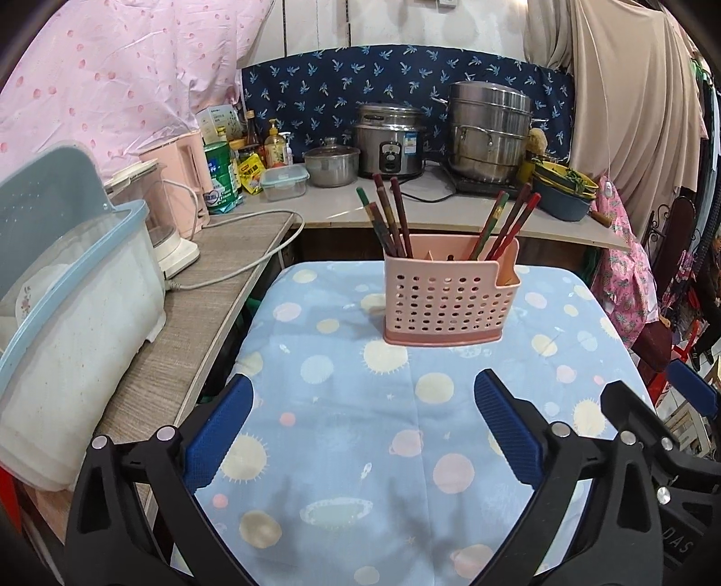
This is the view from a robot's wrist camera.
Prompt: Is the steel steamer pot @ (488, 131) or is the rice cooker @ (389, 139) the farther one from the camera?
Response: The rice cooker.

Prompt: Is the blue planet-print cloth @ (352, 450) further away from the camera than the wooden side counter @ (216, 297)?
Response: No.

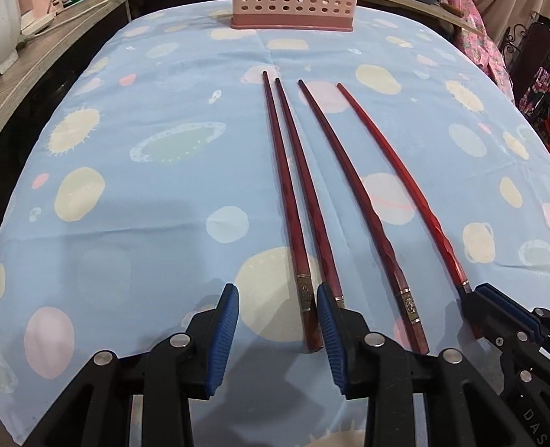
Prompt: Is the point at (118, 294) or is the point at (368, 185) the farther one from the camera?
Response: The point at (368, 185).

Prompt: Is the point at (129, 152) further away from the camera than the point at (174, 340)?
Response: Yes.

